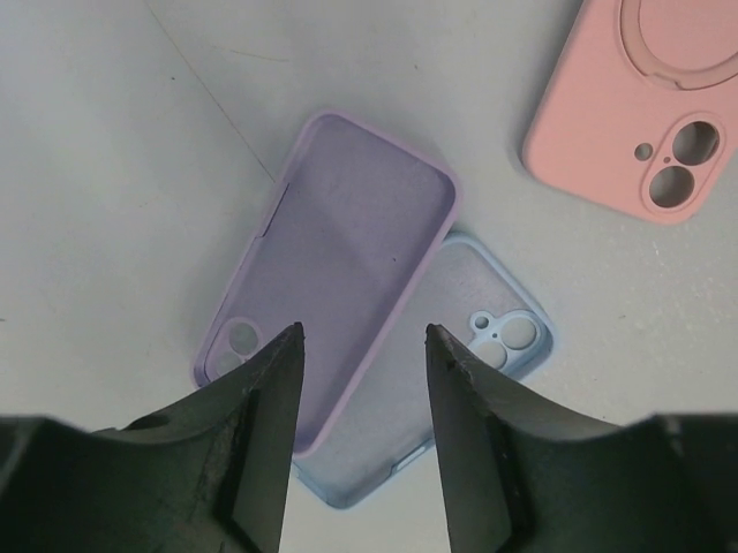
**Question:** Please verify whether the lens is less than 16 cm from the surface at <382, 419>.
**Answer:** no

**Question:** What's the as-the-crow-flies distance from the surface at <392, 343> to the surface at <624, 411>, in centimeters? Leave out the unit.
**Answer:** 11.6

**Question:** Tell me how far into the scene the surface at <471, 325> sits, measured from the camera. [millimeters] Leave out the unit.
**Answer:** 212

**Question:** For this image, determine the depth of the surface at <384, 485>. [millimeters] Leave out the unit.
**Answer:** 242

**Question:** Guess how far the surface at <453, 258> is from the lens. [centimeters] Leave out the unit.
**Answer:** 20.5

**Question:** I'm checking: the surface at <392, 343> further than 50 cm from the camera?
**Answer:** no

